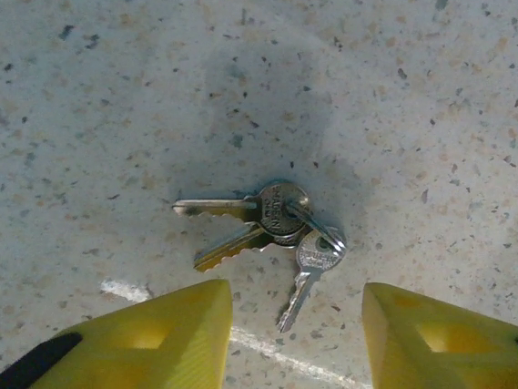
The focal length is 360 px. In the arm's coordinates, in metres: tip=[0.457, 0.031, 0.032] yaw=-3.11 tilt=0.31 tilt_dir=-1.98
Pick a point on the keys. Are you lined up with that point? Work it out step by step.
Keys: pixel (269, 220)
Spot straight below the gripper: (288, 267)
Gap right in the image: about -0.005 m
Gap up in the image: about 0.016 m
Image right, in the arm's axes = (cos(yaw), sin(yaw)) = (cos(-3.11), sin(-3.11)) = (-1.000, -0.032)
Image up, in the arm's axes = (-sin(yaw), cos(yaw)) = (0.032, -1.000)
Move = gap right * image right + gap up * image up = -0.005 * (-1.000, -0.032) + 0.016 * (0.032, -1.000) = (0.006, -0.016) m
New position = tip + move = (0.457, 0.031) + (0.006, -0.016) = (0.463, 0.015) m
Length of the move = sqrt(0.006^2 + (-0.016)^2) = 0.017 m
Lined up (within 0.02 m)? 0.017 < 0.02, so yes
